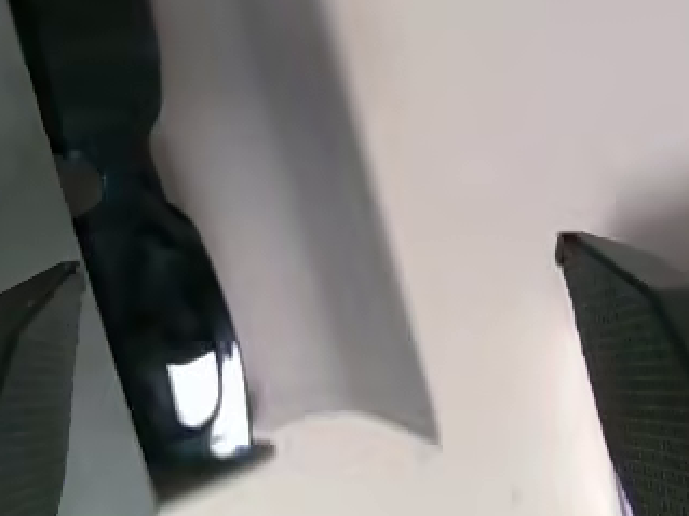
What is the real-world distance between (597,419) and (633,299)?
7.47 inches

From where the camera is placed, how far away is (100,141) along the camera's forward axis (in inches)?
6.66

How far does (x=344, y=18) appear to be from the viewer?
226 mm

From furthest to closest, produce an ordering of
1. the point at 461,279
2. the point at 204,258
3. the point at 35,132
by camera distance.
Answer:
the point at 461,279
the point at 204,258
the point at 35,132

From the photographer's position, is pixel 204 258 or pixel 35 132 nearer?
pixel 35 132

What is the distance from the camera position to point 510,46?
0.260 meters

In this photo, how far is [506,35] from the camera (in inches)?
10.18

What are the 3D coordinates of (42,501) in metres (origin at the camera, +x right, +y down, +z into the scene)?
(-0.037, 0.030, 0.100)

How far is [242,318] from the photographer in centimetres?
21.3

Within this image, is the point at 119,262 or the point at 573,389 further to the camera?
the point at 573,389

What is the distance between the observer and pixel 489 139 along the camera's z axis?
0.256 metres

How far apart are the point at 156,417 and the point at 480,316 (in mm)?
115

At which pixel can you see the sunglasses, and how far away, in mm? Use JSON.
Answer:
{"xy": [130, 240], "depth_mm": 172}

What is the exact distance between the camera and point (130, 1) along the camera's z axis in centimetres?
17.2

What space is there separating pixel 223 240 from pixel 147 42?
5.4 cm

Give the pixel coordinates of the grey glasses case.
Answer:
[271, 182]

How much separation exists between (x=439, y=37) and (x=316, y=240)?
0.072 m

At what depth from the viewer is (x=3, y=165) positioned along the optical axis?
5.44 inches

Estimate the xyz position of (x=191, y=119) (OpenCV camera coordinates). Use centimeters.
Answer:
(-3.7, -3.4, 20.4)
